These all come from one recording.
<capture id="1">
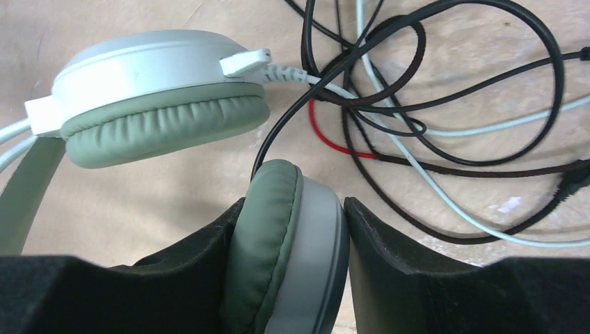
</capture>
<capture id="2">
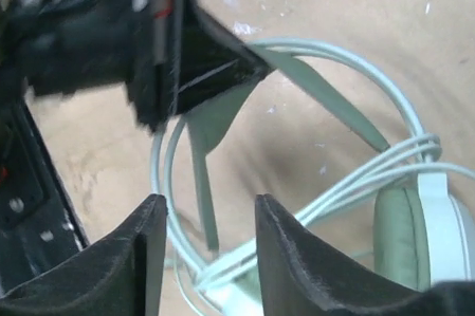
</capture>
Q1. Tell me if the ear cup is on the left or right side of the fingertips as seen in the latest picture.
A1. right

